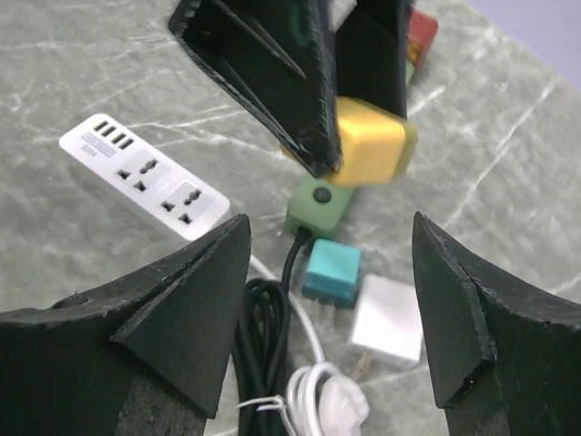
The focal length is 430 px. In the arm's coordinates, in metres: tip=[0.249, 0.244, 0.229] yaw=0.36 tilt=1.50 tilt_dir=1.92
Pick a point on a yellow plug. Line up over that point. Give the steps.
Yellow plug: pixel (377, 139)
Going straight down, the gripper lands at: (292, 362)
Error right in the picture ≈ 0.017 m
Error up in the picture ≈ 0.034 m
Picture right, in the arm's axes = (cos(yaw), sin(yaw)) = (cos(0.36), sin(0.36)) = (0.936, 0.352)
Picture up, in the arm's axes = (-sin(yaw), cos(yaw)) = (-0.352, 0.936)
Move = error right * picture right + error up * picture up = 0.017 * (0.936, 0.352) + 0.034 * (-0.352, 0.936) = (0.004, 0.038) m
Goal = tip + move = (0.249, 0.244) + (0.004, 0.038) = (0.253, 0.282) m
Distance to move = sqrt(0.004^2 + 0.038^2) = 0.038 m
Lined up before moving (within 0.02 m)? 0.038 >= 0.02, so no
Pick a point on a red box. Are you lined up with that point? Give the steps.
Red box: pixel (424, 27)
Going straight down, the gripper lands at: (292, 362)
Error right in the picture ≈ 0.121 m
Error up in the picture ≈ 0.356 m
Picture right, in the arm's axes = (cos(yaw), sin(yaw)) = (cos(0.36), sin(0.36)) = (0.936, 0.352)
Picture up, in the arm's axes = (-sin(yaw), cos(yaw)) = (-0.352, 0.936)
Move = error right * picture right + error up * picture up = 0.121 * (0.936, 0.352) + 0.356 * (-0.352, 0.936) = (-0.012, 0.376) m
Goal = tip + move = (0.249, 0.244) + (-0.012, 0.376) = (0.237, 0.620) m
Distance to move = sqrt((-0.012)^2 + 0.376^2) = 0.376 m
Lined up (within 0.02 m)? 0.376 >= 0.02, so no
